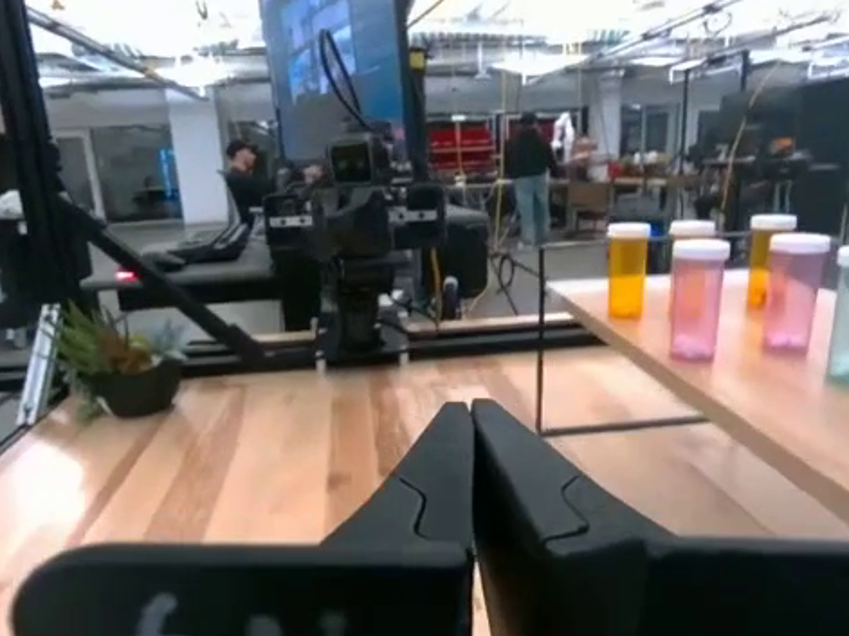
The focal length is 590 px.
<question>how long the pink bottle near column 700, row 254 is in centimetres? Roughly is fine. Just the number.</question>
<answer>6</answer>
